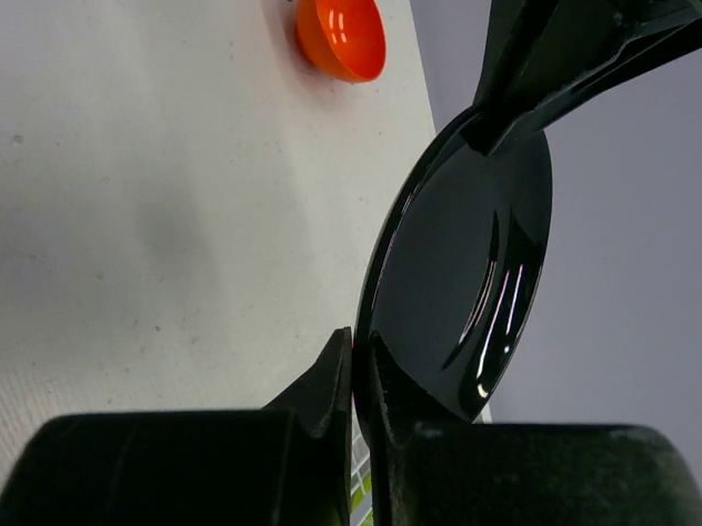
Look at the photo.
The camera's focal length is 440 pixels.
- viewer distance to pixel (534, 410) (inches): 1.3
- pixel (56, 115) to pixel (507, 261) depth separation (inches): 1.7
- estimated depth of pixel (21, 353) (inches): 9.2
- spatial distance pixel (253, 56) to pixel (116, 249) (inches): 8.4
- Distance (pixel (223, 270), pixel (21, 353)) (inches): 5.5
- pixel (253, 56) depth (inches): 15.1
